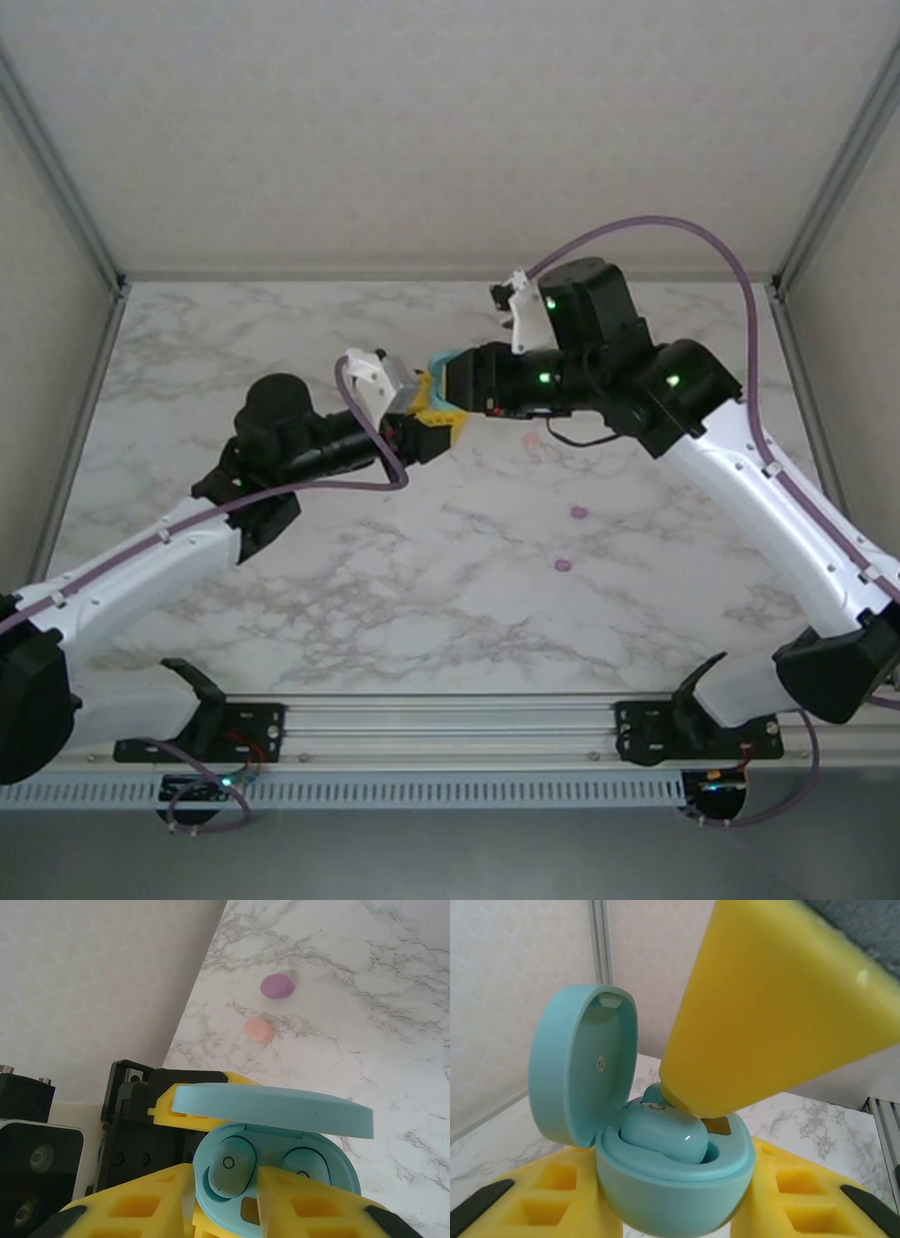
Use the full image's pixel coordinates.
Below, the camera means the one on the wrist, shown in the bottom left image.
the peach nub at (258, 1029) depth value: 50.1 centimeters.
the marble table at (395, 1006) depth value: 38.3 centimeters.
point (198, 1158) depth value: 10.7 centimeters.
the open charging case at (335, 1176) depth value: 8.8 centimeters.
the pink nub at (276, 986) depth value: 49.8 centimeters.
point (2, 1041) depth value: 52.5 centimeters.
